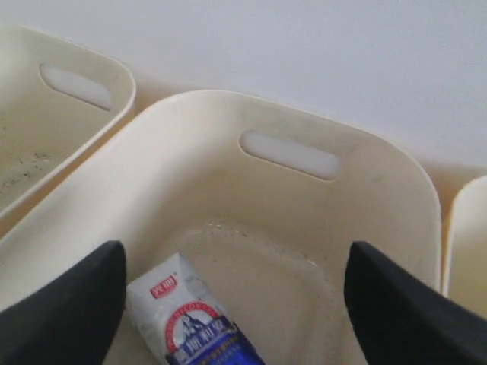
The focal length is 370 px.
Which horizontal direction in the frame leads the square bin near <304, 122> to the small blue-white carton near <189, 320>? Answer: Left
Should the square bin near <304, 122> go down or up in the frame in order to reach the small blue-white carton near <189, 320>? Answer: Down
